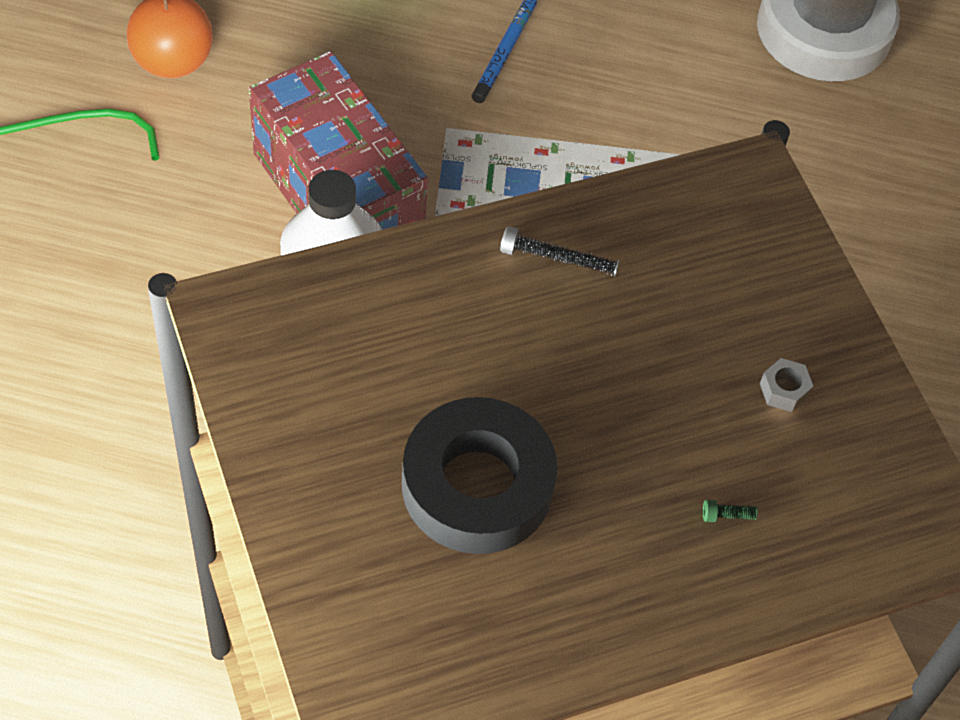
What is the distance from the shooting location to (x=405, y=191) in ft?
4.19

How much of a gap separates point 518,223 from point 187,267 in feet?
1.79

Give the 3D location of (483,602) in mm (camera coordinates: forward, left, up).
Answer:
(729, -1, -99)

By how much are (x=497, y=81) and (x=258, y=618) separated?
0.68m

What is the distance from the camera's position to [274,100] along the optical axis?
1.31m

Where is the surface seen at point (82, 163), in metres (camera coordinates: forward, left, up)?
(1.365, 0.305, 0.151)

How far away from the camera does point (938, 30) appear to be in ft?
4.90

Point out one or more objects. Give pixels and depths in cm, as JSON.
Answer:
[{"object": "bolt", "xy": [727, 511], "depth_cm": 75.0}]

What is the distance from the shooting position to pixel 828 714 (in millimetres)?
863

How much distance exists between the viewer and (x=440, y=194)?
1.37 metres

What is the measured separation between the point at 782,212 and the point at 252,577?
31.4 centimetres

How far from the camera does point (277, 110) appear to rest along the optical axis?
51.24 inches

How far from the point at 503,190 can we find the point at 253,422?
0.64 m

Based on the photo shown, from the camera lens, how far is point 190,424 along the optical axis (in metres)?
0.90

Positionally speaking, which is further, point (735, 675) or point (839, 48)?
point (839, 48)

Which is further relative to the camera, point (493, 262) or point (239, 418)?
point (493, 262)

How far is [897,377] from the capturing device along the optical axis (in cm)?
79.9

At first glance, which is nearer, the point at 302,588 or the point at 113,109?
the point at 302,588
